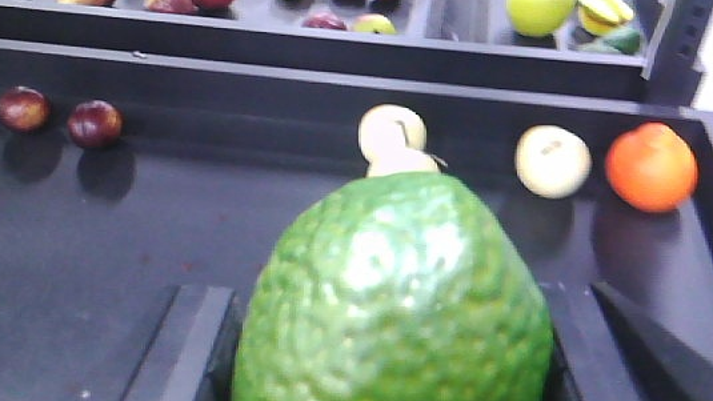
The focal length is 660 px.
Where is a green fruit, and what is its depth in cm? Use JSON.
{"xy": [397, 344], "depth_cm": 9.6}
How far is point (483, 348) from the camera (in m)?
0.099
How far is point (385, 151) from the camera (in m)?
0.780
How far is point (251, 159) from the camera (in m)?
0.849
